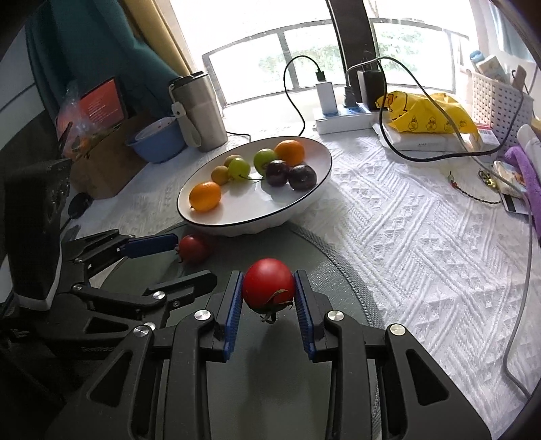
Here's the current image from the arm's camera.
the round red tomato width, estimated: 31 millimeters
